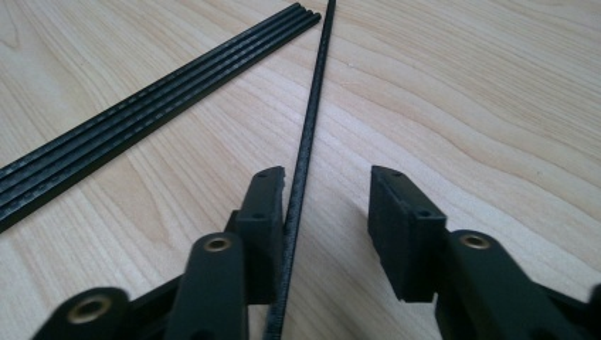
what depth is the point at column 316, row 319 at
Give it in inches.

3.7 inches

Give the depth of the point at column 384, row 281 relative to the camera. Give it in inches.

3.9 inches

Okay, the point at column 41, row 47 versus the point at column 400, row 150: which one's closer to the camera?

the point at column 400, row 150

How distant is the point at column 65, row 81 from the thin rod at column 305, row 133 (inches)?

4.7 inches

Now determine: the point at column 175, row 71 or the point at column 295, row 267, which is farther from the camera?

the point at column 175, row 71

